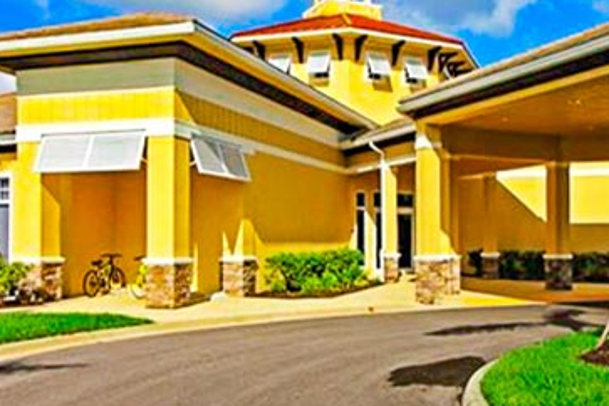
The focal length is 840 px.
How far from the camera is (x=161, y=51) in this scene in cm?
1796

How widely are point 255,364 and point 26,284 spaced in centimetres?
993

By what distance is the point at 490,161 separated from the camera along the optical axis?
2577 cm

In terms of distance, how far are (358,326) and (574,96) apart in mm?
6778

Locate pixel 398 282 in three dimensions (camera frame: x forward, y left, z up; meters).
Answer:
(25.83, -2.91, -2.45)

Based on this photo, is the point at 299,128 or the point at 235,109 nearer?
the point at 235,109

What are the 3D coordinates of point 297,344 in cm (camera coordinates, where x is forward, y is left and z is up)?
(1327, 9, -222)

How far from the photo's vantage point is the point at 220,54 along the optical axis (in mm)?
19127

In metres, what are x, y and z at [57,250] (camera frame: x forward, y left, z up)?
(19.99, 5.73, -1.10)

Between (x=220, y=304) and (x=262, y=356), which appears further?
(x=220, y=304)

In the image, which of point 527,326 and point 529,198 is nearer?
point 527,326

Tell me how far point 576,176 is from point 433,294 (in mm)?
13414

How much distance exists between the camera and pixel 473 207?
31.4 metres

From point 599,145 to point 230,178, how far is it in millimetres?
11282

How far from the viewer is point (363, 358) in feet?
38.7

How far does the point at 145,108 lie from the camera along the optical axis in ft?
60.0

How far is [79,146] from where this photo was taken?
18819 millimetres

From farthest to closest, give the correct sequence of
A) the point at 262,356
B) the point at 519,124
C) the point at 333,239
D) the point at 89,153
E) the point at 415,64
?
1. the point at 415,64
2. the point at 333,239
3. the point at 519,124
4. the point at 89,153
5. the point at 262,356

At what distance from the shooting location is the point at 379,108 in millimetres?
33432

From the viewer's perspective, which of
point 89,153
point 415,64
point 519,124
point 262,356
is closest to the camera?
point 262,356

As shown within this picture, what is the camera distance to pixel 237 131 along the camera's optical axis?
21.3 meters

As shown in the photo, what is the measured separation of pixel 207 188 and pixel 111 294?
3552mm

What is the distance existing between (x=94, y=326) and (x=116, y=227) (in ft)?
25.6
